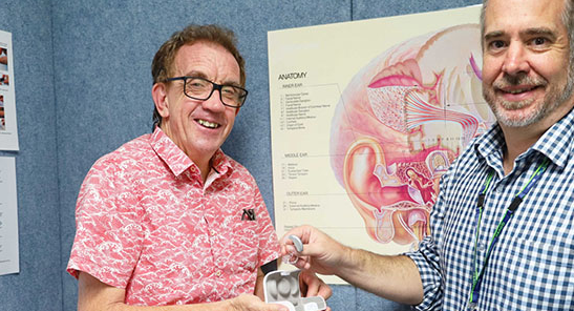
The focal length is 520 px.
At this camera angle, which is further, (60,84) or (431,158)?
(60,84)

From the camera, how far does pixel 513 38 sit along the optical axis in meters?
0.98

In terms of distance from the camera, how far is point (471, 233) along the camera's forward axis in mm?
1089

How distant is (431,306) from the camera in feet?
4.04

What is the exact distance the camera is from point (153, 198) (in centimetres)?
121

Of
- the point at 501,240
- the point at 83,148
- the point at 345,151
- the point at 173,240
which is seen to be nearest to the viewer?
the point at 501,240

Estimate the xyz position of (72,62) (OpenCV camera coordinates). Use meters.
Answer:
(-0.70, -0.31, 1.75)

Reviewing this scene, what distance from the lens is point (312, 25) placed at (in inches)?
58.3

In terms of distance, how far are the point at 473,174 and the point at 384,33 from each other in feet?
1.56

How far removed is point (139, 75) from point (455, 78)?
96 centimetres

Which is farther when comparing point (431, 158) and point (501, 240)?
point (431, 158)

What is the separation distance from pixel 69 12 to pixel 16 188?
600mm

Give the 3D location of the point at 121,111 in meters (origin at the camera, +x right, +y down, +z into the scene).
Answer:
(-0.53, -0.14, 1.69)

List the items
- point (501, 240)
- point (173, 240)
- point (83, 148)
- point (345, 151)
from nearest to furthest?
1. point (501, 240)
2. point (173, 240)
3. point (345, 151)
4. point (83, 148)

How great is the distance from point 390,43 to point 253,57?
404 millimetres

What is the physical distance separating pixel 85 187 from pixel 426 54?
2.97 ft

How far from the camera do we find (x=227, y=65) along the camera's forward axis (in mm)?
1312

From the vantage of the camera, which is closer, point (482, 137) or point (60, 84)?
point (482, 137)

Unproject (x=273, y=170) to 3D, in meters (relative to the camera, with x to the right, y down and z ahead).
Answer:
(-0.04, 0.04, 1.52)

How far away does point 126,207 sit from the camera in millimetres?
1174

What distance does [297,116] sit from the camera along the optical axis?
1497 mm

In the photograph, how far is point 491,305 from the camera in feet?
3.25

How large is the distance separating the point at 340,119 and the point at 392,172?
8.2 inches
